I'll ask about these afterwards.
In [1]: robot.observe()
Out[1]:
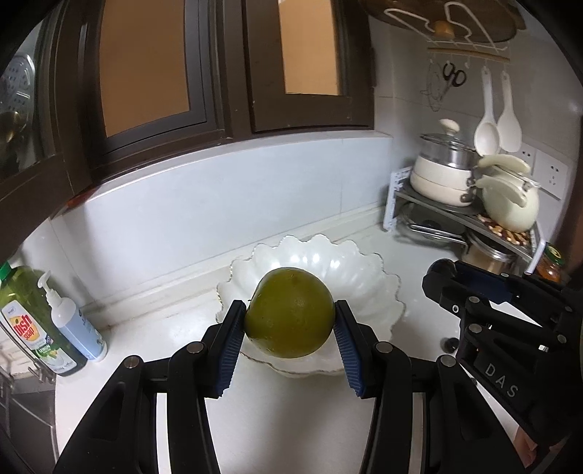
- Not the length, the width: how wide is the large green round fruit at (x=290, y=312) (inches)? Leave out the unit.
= 1.6
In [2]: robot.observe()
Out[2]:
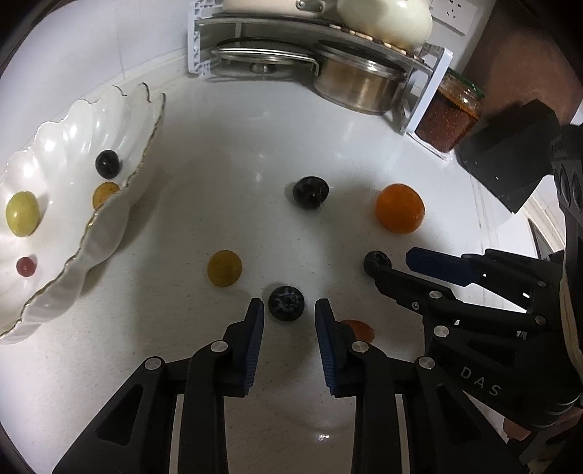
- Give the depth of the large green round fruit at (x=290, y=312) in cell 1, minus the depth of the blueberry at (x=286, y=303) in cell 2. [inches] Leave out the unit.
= -1.5
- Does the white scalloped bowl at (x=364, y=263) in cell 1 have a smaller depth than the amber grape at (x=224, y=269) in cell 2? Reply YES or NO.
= NO.
